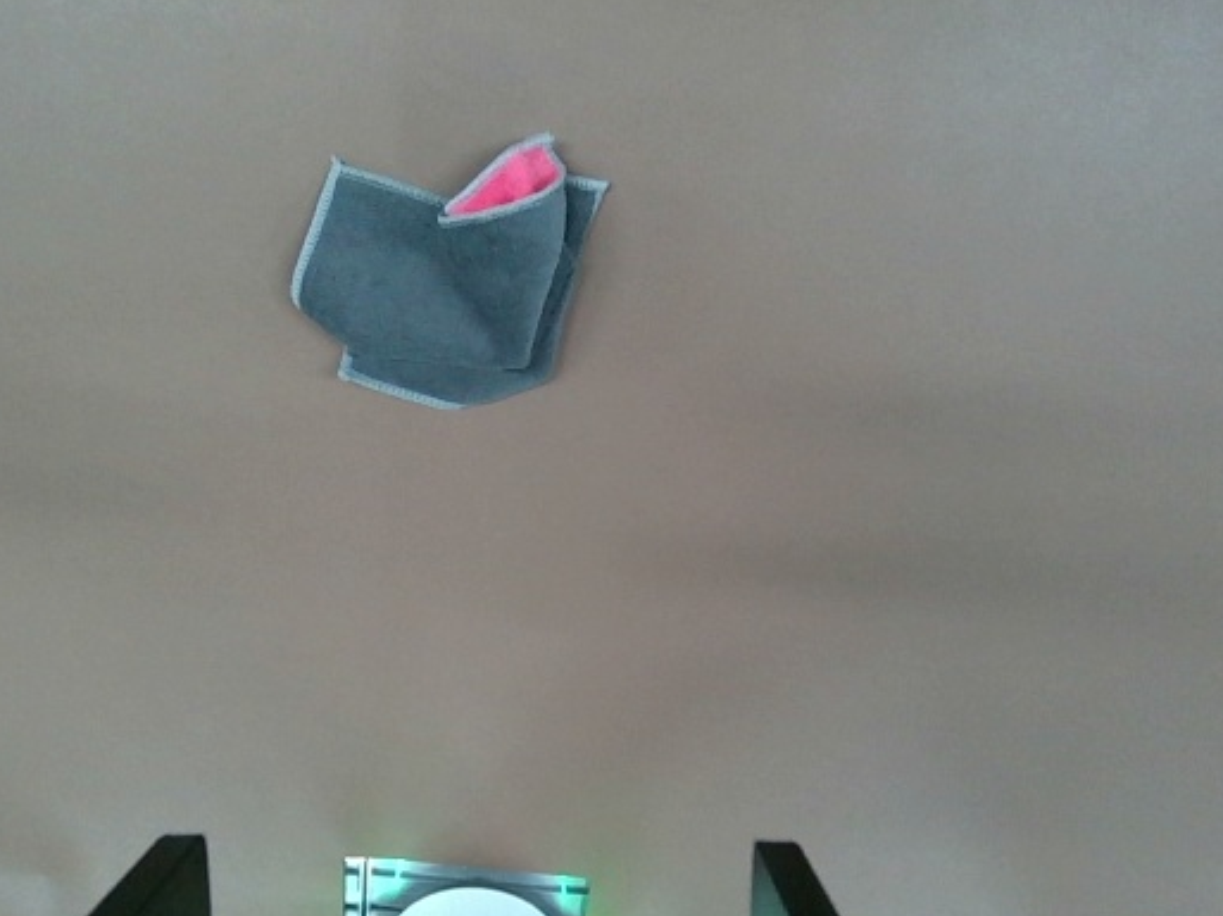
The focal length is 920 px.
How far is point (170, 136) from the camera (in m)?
0.521
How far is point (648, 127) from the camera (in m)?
0.519
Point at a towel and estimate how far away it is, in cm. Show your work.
Location: (441, 296)
Endpoints: (312, 219), (570, 294)
Size in the image = √((570 - 312)² + (294 - 219)²) = 269 px
Actual size ≈ 15.6 cm
Distance = focal length · actual size / size in the image = 920 · 15.6 / 269 = 53.4 cm
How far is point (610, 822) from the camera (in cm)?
71.5
